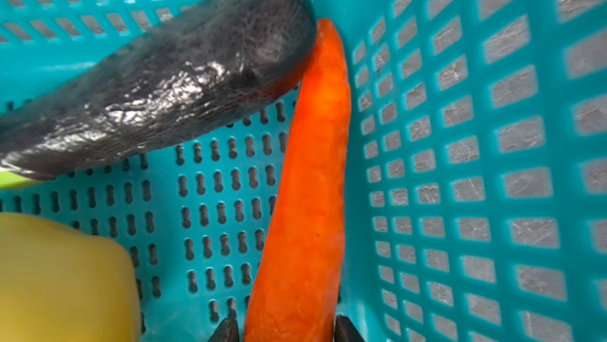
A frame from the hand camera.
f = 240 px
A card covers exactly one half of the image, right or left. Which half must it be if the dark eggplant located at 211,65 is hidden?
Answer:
left
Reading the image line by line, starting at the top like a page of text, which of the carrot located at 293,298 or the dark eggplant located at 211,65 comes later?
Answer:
the carrot
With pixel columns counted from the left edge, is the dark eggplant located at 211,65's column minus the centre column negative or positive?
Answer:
negative
